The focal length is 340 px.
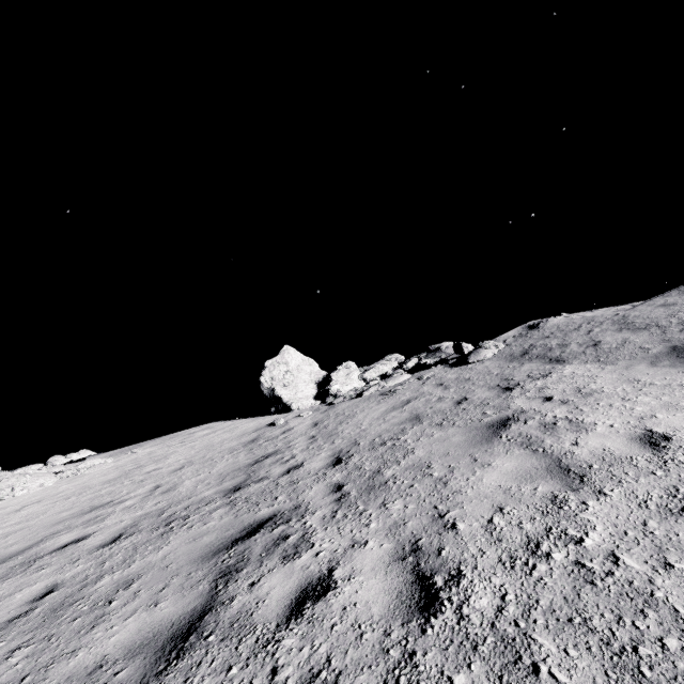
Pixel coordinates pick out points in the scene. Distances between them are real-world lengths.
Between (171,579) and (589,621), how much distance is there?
4.16m

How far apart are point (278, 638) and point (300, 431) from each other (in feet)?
26.5

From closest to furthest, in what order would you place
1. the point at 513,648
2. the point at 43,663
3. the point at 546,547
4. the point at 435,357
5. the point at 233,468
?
the point at 513,648 < the point at 546,547 < the point at 43,663 < the point at 233,468 < the point at 435,357

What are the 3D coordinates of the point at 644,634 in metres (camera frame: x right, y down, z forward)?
(1.69, 1.63, 1.91)

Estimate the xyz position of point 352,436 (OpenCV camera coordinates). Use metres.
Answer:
(0.25, 2.31, 8.37)

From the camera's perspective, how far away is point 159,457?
12.0 m

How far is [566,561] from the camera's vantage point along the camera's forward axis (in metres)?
2.61

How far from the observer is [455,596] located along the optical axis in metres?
2.58

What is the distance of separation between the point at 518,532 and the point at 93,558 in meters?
6.20

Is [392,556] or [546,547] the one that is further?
[392,556]

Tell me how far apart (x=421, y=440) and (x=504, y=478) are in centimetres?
233

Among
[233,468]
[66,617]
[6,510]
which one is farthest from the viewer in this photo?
[6,510]

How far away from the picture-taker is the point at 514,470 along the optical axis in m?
4.12

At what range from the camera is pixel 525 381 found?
790cm

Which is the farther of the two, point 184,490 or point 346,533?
point 184,490

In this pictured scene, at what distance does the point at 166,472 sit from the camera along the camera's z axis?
9.92 m

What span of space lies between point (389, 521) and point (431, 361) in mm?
11130

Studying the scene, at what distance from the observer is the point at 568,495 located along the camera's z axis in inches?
133

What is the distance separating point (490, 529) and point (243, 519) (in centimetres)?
364

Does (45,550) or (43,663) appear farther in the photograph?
(45,550)

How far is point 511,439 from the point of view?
500 cm

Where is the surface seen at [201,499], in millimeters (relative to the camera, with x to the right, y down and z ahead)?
(-2841, 3187, 6914)

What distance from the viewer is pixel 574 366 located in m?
8.01
